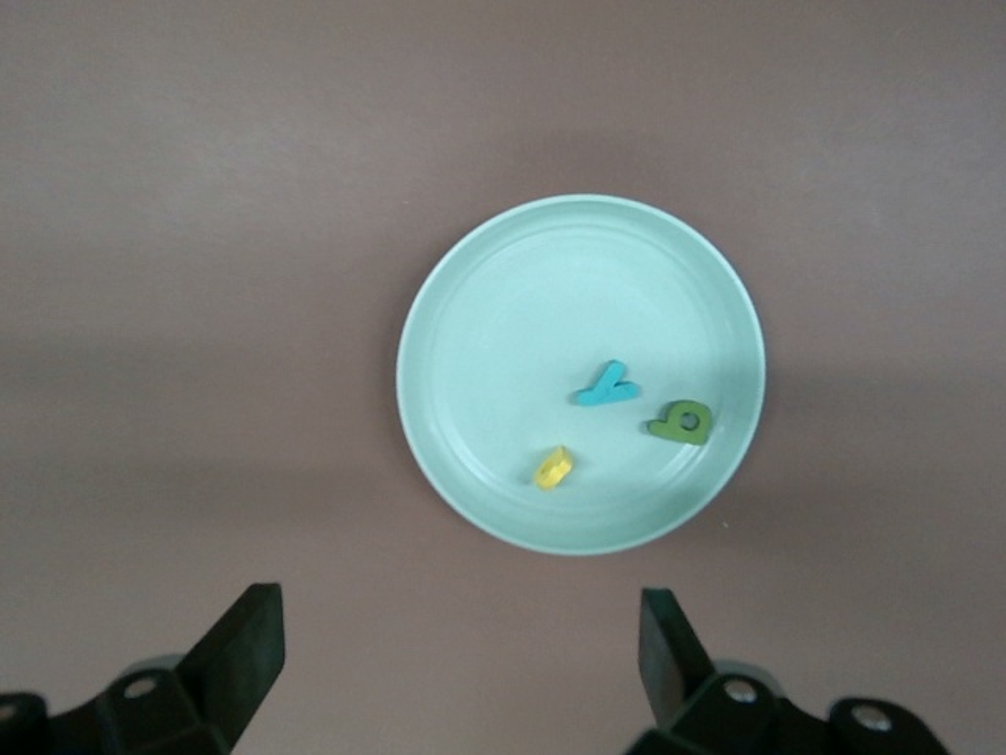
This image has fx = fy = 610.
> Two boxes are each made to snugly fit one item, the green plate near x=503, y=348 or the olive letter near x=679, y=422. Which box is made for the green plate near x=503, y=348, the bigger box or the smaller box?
the bigger box
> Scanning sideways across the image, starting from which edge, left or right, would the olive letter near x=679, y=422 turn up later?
left
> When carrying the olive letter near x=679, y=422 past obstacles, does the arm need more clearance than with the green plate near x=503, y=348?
no
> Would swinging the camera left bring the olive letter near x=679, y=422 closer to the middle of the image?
no
